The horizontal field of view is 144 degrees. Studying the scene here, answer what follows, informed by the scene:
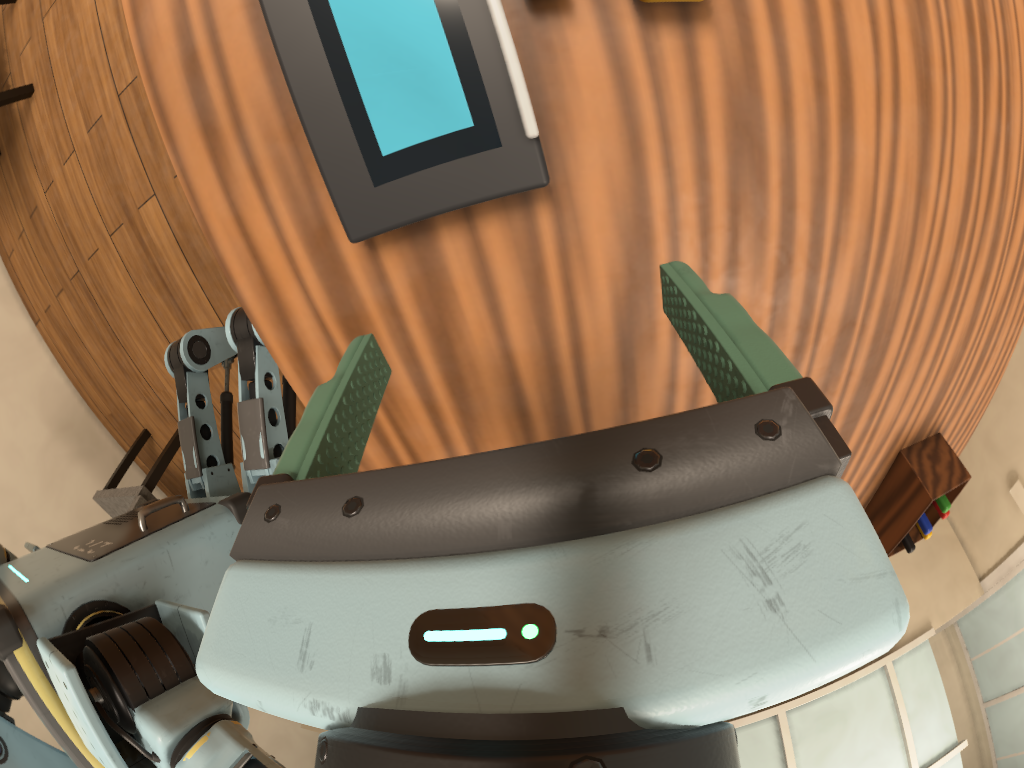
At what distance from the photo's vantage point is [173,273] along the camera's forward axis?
1004 millimetres

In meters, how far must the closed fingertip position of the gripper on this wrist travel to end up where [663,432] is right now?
0.097

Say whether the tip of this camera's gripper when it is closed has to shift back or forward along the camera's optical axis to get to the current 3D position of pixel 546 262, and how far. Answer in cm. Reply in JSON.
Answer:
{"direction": "forward", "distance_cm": 13.9}

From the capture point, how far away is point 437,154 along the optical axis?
21.6 centimetres

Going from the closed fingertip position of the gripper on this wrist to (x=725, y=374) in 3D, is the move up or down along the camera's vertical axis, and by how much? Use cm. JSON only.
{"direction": "down", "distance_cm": 2.2}

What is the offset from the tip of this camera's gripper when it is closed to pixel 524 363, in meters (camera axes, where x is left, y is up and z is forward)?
(-0.009, -0.007, 0.195)

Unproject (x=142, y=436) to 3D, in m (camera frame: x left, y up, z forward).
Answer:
(1.841, -0.262, 1.433)

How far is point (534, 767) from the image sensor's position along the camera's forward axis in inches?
0.99

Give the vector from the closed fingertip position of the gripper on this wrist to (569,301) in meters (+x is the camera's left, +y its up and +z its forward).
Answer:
(-0.043, 0.040, 0.159)

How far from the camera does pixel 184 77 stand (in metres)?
0.174

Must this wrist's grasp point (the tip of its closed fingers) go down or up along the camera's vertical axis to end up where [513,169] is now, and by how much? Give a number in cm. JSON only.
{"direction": "up", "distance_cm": 10.5}

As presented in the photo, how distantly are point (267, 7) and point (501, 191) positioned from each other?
205mm

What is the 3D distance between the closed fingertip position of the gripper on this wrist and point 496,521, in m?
0.103

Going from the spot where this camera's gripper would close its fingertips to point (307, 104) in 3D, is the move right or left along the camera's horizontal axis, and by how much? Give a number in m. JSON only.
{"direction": "left", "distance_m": 0.128}

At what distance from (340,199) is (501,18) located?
0.150m

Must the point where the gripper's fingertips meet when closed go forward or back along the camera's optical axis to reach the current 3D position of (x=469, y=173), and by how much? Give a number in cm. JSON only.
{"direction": "forward", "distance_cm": 7.4}

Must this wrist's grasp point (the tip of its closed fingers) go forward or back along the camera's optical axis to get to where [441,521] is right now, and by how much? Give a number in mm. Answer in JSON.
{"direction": "back", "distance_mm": 91}

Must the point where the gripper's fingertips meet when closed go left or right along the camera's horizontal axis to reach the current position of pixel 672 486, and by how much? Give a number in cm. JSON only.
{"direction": "right", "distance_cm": 2.1}

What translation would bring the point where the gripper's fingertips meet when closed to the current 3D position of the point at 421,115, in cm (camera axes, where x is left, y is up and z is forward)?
(5.5, 13.3, 4.9)

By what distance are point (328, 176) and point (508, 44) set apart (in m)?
0.137
